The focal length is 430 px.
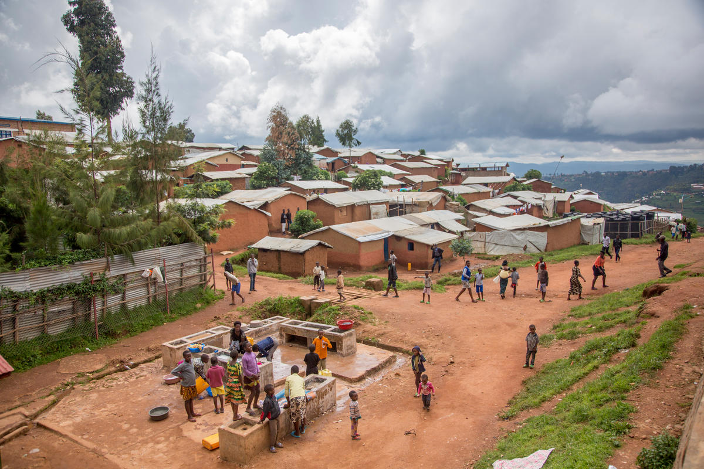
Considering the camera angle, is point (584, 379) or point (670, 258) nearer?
point (584, 379)

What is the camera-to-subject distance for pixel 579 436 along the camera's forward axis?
250 inches

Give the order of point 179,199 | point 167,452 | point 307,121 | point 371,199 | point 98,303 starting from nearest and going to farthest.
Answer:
point 167,452
point 98,303
point 179,199
point 371,199
point 307,121

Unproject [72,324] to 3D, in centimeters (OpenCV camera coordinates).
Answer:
(-826, 266, 1273)

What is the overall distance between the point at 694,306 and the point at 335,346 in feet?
30.2

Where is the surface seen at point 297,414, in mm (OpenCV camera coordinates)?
(-1060, 3513, 8422)

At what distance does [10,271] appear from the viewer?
11414 millimetres

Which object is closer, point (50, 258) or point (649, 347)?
point (649, 347)

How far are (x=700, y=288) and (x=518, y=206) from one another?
3387 cm

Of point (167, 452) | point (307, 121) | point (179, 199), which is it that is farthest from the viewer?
point (307, 121)

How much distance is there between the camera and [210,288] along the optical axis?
58.6ft

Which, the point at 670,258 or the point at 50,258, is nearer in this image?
the point at 50,258

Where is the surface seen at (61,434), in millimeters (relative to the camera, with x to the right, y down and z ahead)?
(-5826, 4012, 8656)

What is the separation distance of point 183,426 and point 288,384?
2.50 meters

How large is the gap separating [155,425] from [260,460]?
2815 millimetres

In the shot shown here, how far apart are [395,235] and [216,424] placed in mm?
18450

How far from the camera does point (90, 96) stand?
1387 centimetres

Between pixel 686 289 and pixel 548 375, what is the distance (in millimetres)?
5202

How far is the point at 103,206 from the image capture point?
1365 centimetres

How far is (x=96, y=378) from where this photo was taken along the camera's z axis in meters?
11.3

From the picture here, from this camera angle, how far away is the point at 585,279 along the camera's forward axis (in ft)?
61.0

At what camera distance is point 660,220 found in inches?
1459

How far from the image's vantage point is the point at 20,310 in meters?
11.4
